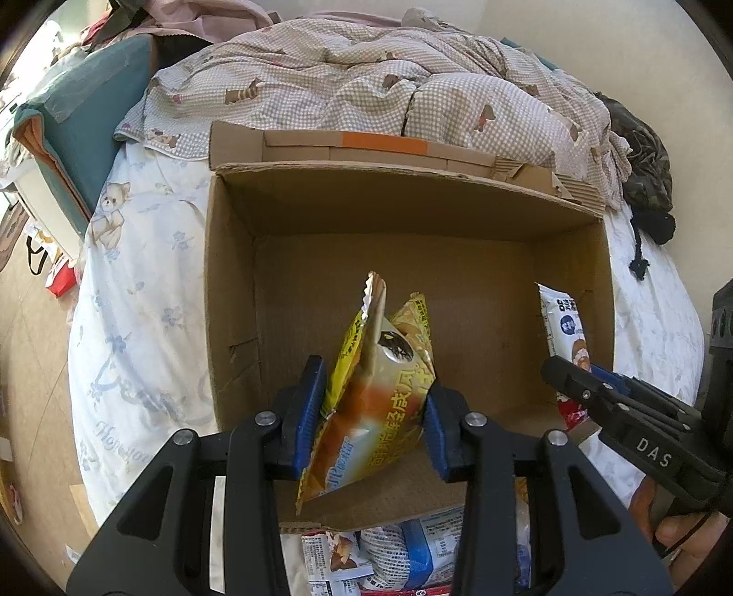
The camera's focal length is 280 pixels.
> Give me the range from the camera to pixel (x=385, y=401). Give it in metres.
I'd estimate 0.089 m.
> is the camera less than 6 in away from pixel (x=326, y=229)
No.
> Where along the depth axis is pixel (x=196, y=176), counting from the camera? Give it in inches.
The depth is 12.3 in.
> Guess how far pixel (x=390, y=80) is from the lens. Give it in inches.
Somewhere near 13.9 in.
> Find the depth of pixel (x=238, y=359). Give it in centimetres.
Approximately 13.9 cm.
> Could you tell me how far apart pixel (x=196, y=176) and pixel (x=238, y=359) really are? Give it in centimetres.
About 31.0 cm.
